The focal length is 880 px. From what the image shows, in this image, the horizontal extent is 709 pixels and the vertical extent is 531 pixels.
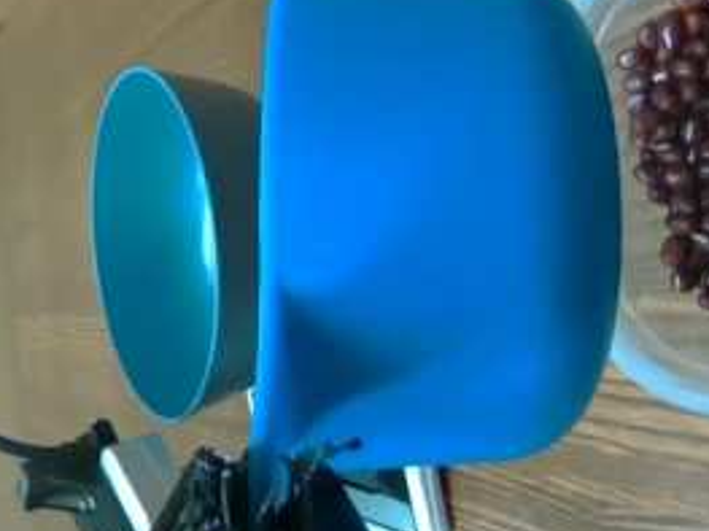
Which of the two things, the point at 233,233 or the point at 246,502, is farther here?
the point at 233,233

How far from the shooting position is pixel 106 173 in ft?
1.522

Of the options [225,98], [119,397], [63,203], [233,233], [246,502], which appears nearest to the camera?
[246,502]

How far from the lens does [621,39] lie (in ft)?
0.756

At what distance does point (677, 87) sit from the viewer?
0.227 m

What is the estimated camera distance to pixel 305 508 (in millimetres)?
80

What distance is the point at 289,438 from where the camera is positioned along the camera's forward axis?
0.296 ft

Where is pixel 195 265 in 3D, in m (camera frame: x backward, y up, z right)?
(-0.490, 0.000, -0.090)

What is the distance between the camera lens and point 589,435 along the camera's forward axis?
0.334 metres

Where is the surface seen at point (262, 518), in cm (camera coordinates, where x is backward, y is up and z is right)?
(-7.9, -2.2, -0.8)

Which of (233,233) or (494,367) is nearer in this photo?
(494,367)

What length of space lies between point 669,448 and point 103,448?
20.7 centimetres

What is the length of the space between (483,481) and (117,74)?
1.634 feet

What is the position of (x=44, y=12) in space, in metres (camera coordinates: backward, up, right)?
(-0.907, 0.275, -0.337)

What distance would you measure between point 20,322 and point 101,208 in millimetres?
709

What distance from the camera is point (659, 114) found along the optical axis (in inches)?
9.08

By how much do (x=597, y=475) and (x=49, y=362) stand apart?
786mm

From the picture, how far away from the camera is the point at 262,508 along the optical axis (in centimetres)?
8.1

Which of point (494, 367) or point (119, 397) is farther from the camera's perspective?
point (119, 397)

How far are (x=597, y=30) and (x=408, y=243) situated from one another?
0.156 meters

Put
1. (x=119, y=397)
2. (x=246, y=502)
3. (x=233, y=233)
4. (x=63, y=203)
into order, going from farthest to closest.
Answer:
(x=63, y=203) → (x=119, y=397) → (x=233, y=233) → (x=246, y=502)

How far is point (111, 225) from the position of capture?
1.563 feet

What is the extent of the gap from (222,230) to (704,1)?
0.191 m
